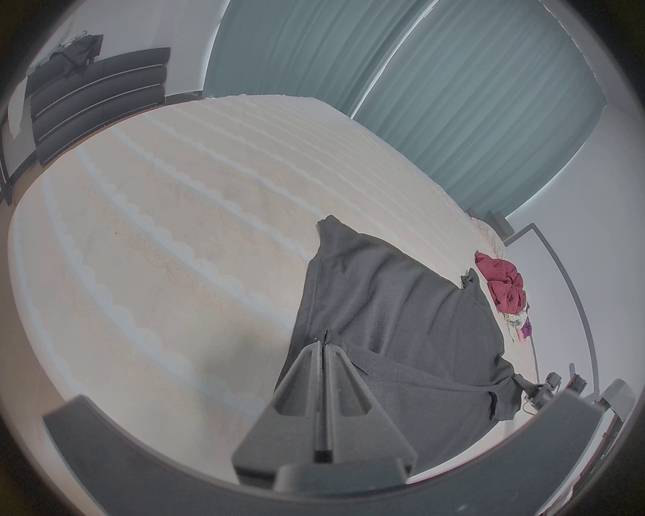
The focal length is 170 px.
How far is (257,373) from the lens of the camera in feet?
0.380

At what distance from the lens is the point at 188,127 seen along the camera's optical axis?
0.235 metres

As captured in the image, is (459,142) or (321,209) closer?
(321,209)

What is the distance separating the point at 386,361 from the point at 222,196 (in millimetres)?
263

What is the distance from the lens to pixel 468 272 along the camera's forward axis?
432 millimetres

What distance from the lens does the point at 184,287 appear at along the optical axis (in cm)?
12.2

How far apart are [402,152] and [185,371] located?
1720 millimetres

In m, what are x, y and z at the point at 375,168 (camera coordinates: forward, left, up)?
(0.516, -0.171, 0.290)

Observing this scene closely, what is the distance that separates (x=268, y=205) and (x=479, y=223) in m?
1.676

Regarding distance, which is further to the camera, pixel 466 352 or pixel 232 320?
pixel 466 352

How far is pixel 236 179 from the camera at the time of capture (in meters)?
0.216

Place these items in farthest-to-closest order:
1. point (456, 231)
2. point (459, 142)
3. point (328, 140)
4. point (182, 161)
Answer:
1. point (459, 142)
2. point (456, 231)
3. point (328, 140)
4. point (182, 161)

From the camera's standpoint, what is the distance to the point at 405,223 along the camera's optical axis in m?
0.380

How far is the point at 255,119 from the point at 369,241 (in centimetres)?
42.1

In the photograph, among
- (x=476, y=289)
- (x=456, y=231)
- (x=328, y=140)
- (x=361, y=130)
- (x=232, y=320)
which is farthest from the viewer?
(x=361, y=130)

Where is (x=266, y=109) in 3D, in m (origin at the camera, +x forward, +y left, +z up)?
(0.430, 0.175, 0.463)

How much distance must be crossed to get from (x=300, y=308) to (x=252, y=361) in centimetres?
6.4

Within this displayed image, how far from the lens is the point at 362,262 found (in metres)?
0.221

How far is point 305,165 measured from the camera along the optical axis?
316 mm

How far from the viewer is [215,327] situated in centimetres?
12.0

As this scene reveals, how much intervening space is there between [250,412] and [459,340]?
0.346 m

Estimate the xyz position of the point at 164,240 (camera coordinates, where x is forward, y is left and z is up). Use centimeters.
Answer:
(13.0, 14.9, 1.7)

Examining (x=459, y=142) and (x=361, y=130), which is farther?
(x=459, y=142)
